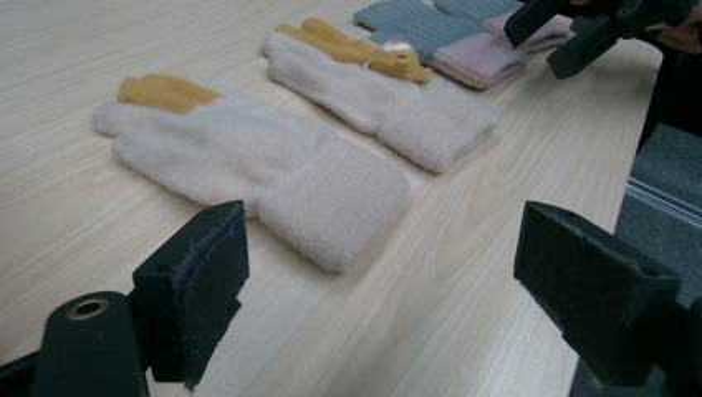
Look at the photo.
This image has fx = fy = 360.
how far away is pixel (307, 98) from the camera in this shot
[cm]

27cm.

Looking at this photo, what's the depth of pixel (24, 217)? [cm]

18cm.

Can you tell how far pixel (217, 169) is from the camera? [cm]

20cm.

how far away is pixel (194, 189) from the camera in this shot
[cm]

19cm.

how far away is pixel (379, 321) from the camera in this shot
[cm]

16cm.

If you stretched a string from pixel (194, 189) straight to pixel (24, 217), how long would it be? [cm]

8cm.

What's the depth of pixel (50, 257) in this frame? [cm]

17cm.

